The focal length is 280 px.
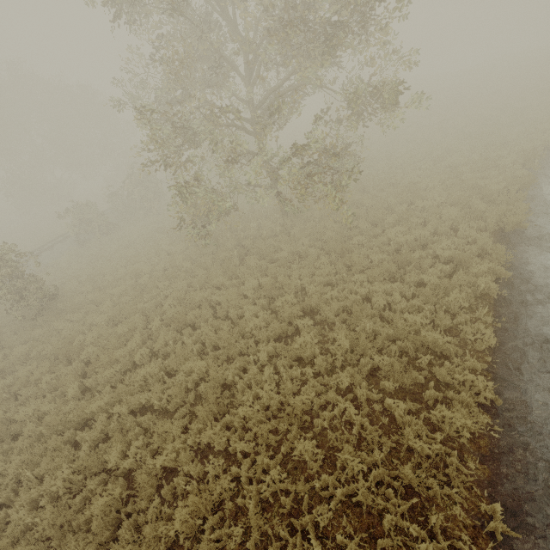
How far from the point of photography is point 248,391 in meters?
7.24

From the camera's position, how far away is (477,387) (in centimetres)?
555

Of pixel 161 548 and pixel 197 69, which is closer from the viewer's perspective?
pixel 161 548

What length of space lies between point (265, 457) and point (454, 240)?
9.13m

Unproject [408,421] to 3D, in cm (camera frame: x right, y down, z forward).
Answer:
(272, 298, 559)

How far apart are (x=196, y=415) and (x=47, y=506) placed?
3269mm

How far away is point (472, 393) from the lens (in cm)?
565

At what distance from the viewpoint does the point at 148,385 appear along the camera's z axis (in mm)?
8242

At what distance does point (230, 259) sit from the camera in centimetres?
1201

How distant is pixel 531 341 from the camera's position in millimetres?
6438

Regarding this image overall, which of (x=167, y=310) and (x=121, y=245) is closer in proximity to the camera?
(x=167, y=310)

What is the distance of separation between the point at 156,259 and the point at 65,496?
35.0ft

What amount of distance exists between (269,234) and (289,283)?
459cm

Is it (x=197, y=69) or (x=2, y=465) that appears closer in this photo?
(x=2, y=465)

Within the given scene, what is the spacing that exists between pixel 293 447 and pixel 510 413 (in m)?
4.38

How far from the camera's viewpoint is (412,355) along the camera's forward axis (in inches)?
270

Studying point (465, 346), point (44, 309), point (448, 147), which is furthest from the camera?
point (448, 147)

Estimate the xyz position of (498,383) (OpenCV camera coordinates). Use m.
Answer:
(4.76, 2.32, 5.87)

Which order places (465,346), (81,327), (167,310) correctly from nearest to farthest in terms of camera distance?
(465,346) → (167,310) → (81,327)

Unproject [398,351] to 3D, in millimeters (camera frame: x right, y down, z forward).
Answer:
(3027, 1888, 6750)

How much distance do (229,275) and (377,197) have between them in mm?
8732

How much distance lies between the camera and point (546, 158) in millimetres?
13062

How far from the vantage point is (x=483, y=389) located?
5.35m
